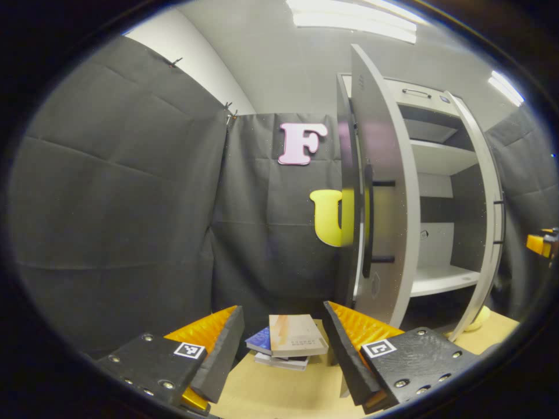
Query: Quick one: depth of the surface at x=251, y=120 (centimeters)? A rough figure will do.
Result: ~108 cm
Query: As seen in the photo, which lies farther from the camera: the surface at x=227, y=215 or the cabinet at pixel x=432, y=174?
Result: the surface at x=227, y=215
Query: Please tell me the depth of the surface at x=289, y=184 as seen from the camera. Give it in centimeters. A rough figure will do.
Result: ~97 cm
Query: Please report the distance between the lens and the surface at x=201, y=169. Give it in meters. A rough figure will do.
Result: ~0.91 m
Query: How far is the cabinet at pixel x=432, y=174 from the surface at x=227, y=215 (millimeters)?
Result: ~994 mm
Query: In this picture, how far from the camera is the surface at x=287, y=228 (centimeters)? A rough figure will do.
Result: ~90 cm
